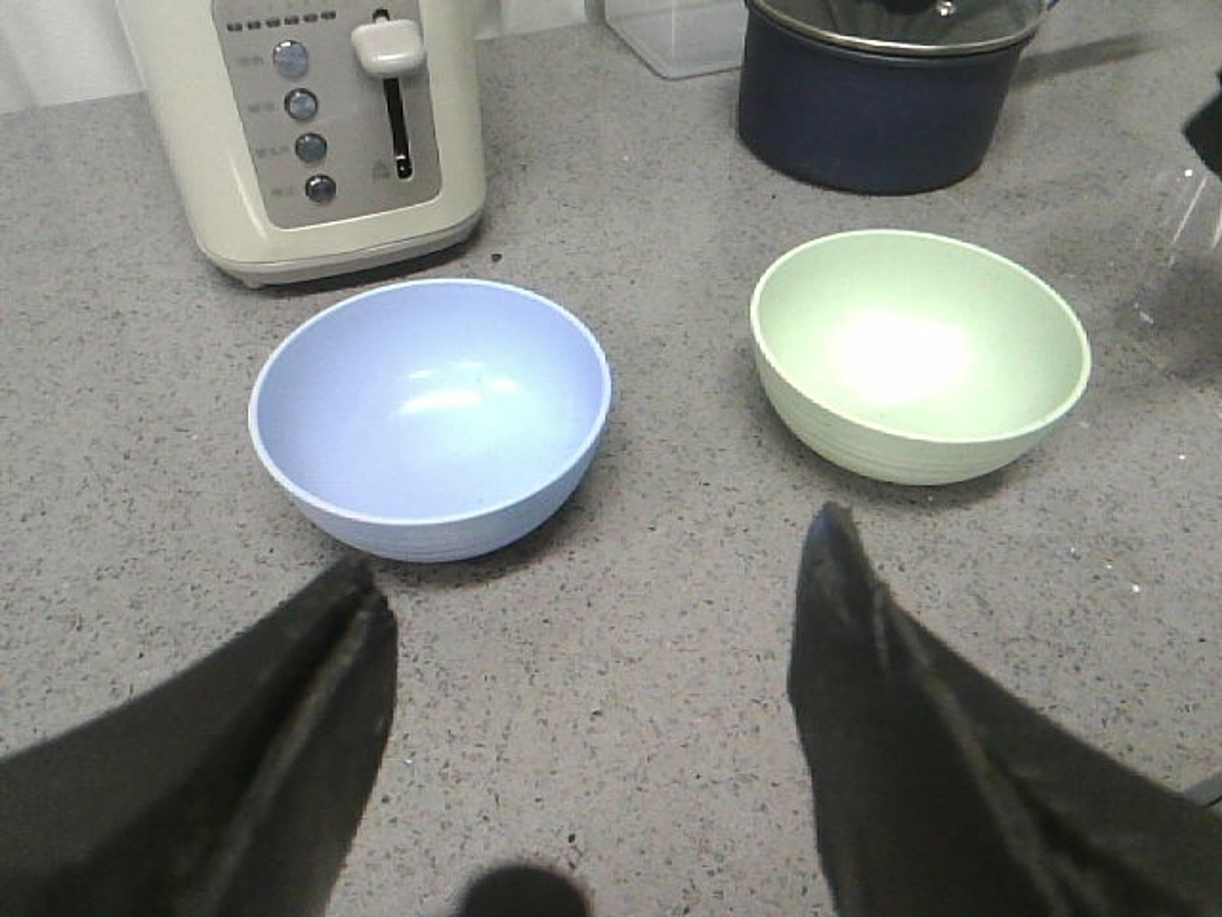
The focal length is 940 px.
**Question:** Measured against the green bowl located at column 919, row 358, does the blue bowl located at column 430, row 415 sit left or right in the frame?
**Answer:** Left.

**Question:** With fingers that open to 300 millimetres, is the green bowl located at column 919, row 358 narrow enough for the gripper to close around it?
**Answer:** Yep.

